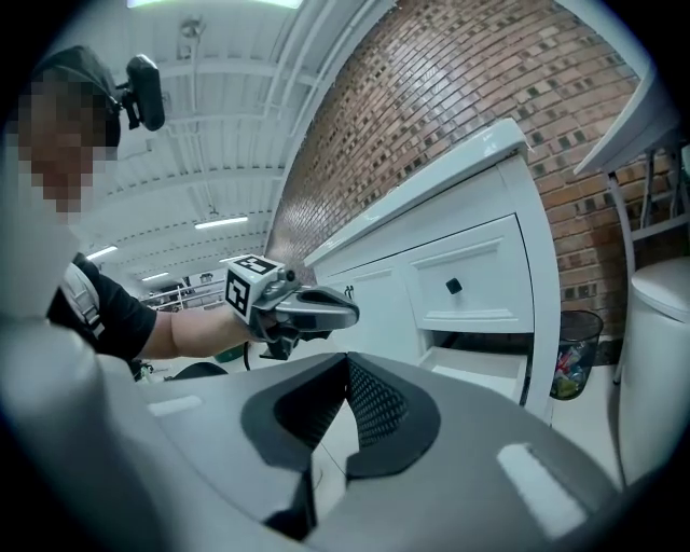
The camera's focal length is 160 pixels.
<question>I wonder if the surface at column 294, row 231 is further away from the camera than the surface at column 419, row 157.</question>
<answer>yes</answer>
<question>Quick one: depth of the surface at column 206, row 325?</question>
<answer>About 23 cm.</answer>
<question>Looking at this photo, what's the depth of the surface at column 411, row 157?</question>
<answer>It's 80 cm away.</answer>
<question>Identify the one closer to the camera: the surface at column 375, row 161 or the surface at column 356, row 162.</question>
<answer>The closer one is the surface at column 375, row 161.</answer>
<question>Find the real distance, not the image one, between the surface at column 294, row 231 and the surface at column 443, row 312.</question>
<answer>About 284 cm.</answer>
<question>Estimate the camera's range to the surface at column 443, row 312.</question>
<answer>Its depth is about 36 cm.</answer>
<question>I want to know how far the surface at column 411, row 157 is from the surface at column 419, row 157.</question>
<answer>About 6 cm apart.</answer>
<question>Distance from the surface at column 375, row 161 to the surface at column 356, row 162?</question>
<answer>Roughly 24 cm.</answer>
